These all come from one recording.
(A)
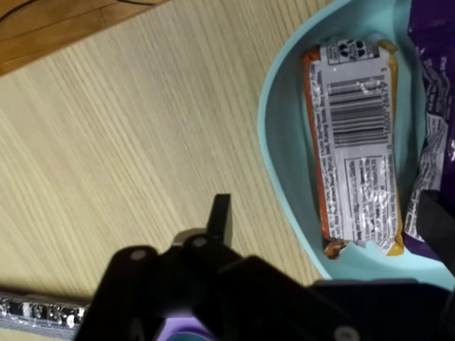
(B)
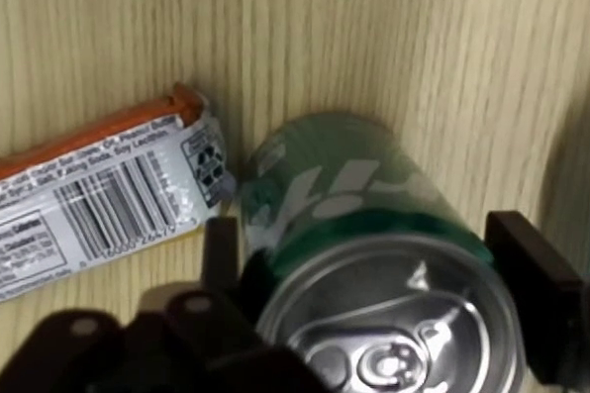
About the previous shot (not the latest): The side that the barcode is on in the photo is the right.
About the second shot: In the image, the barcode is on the left.
